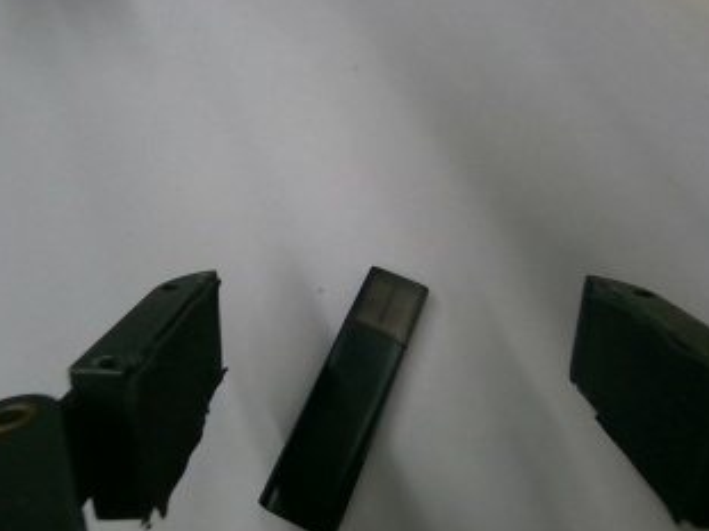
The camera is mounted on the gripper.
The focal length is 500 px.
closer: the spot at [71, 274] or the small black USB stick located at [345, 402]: the small black USB stick located at [345, 402]
